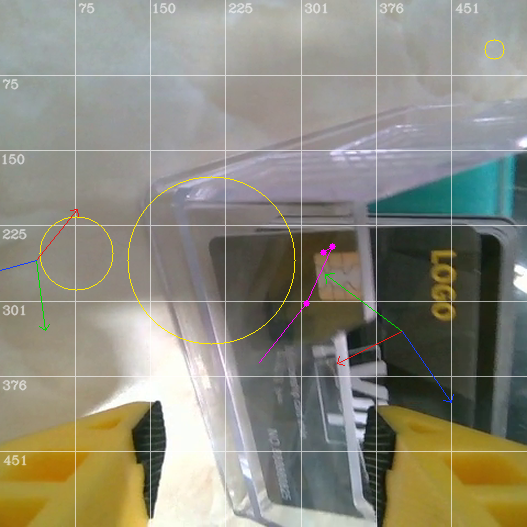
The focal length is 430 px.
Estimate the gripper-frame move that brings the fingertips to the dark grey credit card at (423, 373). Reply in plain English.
I'd say 3.5 cm right, 1.0 cm up and 0.6 cm forward.

